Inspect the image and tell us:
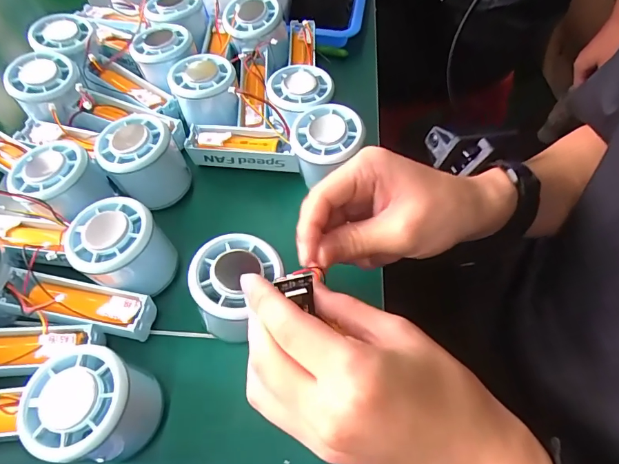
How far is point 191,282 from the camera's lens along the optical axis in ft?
0.815

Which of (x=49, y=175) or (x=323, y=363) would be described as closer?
(x=323, y=363)

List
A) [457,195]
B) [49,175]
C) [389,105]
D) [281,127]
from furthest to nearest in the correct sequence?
1. [389,105]
2. [281,127]
3. [49,175]
4. [457,195]

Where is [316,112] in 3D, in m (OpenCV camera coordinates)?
(0.006, -0.095, 0.328)

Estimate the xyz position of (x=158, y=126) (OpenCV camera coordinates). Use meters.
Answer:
(-0.118, -0.083, 0.322)

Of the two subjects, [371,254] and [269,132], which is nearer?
[371,254]

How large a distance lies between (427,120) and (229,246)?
32.52 inches

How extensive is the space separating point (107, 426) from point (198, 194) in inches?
8.27

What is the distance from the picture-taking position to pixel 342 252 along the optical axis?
25.5cm

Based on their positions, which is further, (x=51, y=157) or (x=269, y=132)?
(x=269, y=132)

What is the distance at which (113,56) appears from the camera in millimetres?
425

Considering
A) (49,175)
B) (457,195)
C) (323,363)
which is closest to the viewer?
(323,363)

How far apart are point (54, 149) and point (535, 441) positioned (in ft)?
1.187

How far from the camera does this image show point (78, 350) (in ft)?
0.763

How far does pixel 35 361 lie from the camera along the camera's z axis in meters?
0.256

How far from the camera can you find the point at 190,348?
293 millimetres

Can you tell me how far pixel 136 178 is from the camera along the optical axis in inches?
12.96

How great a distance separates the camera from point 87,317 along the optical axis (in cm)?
27.0

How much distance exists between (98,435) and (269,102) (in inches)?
10.20

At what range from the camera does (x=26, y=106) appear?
0.356 metres

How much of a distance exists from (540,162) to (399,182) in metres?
0.163

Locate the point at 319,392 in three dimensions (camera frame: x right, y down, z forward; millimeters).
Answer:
(4, 70, 180)

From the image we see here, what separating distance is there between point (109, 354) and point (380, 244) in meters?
0.168
